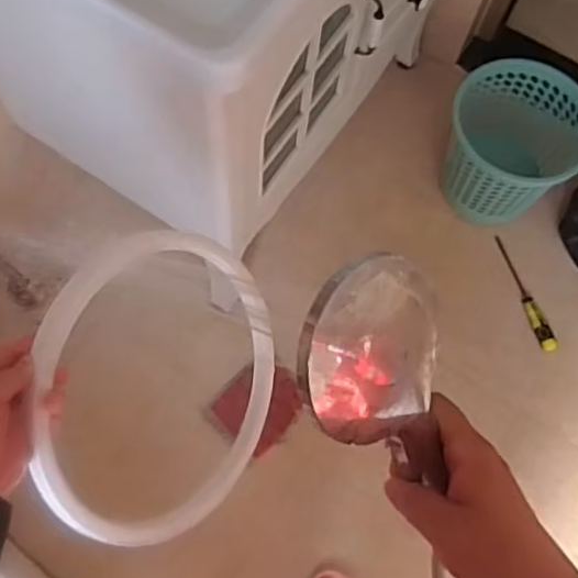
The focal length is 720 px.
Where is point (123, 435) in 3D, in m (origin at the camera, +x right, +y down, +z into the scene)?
(-0.304, 0.266, 1.352)

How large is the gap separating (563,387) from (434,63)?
0.803 metres

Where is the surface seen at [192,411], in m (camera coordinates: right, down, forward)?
(-0.185, 0.232, 1.414)

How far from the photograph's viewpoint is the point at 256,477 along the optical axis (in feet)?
4.517

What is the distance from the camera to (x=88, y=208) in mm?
1408

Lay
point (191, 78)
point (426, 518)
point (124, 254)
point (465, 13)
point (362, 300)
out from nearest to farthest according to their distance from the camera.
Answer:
point (362, 300), point (426, 518), point (124, 254), point (191, 78), point (465, 13)

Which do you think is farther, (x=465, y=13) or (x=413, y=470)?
(x=465, y=13)

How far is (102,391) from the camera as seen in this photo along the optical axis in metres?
1.339

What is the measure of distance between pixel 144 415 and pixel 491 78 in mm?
940

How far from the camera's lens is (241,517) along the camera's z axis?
4.488 feet

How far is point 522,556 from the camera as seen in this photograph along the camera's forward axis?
1.391 ft

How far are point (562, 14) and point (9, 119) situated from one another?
1.580m

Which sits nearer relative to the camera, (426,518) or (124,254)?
(426,518)

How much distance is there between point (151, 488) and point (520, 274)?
861 millimetres

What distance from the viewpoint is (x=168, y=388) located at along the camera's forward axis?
139.7 cm

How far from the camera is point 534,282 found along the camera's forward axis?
1.533m

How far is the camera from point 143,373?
4.512 ft

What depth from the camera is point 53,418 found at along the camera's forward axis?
572mm

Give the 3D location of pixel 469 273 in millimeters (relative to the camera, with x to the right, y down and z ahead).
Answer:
(383, -36, 1536)

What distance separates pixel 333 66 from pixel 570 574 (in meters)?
0.846

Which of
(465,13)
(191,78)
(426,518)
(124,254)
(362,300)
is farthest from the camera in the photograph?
(465,13)

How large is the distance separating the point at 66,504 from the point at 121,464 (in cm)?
77.1

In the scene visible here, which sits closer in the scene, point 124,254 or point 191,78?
point 124,254
